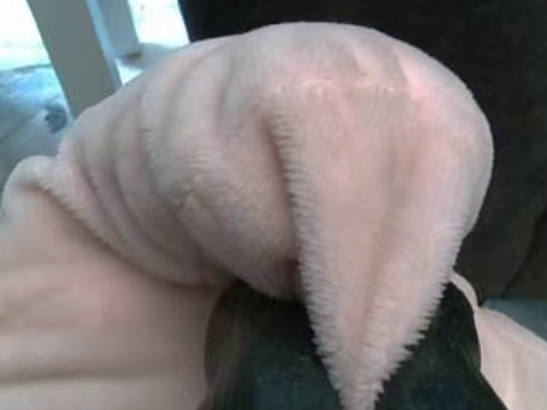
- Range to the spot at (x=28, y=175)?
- 11.7 cm
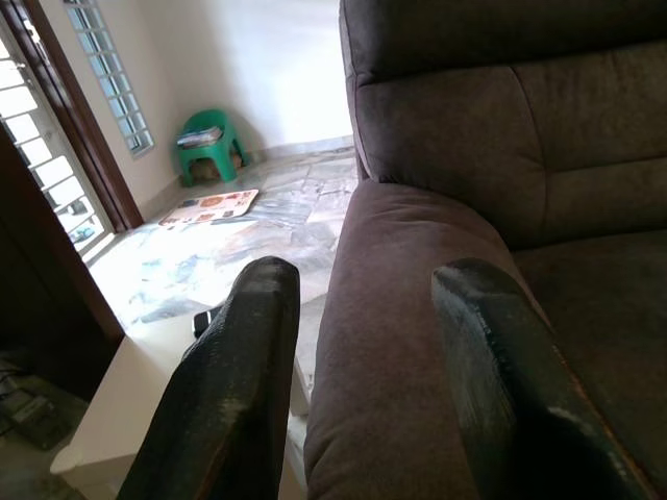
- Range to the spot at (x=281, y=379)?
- 7.0 cm
